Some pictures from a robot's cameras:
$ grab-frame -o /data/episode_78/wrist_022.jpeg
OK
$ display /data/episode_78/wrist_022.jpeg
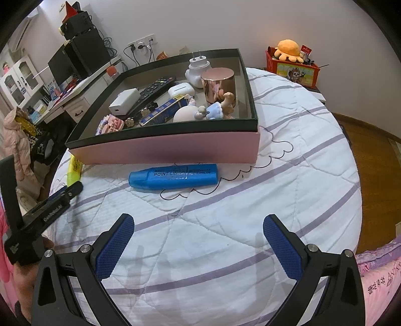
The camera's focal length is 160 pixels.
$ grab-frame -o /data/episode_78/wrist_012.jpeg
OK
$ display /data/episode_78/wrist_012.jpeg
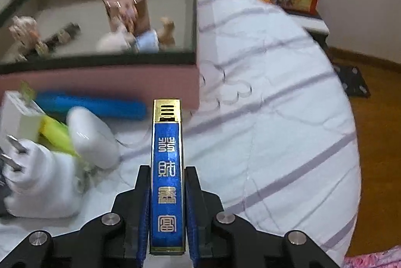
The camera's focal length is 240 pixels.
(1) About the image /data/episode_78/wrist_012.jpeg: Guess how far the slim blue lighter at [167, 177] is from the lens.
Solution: Maybe 4.1 in.
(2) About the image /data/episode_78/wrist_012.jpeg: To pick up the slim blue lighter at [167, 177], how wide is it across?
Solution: Approximately 0.6 in.
